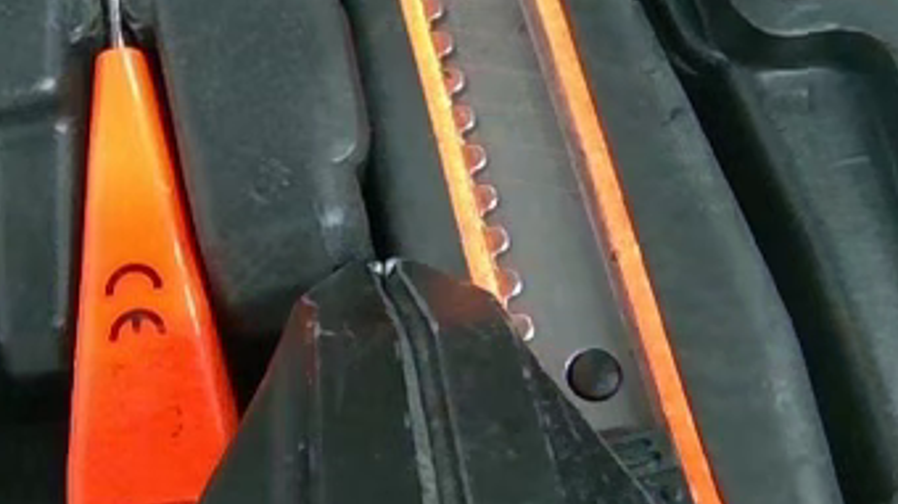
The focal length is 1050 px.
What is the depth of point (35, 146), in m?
0.11
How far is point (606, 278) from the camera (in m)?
0.10
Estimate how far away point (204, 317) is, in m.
0.10
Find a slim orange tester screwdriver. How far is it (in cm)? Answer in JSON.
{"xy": [151, 386], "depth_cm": 10.0}
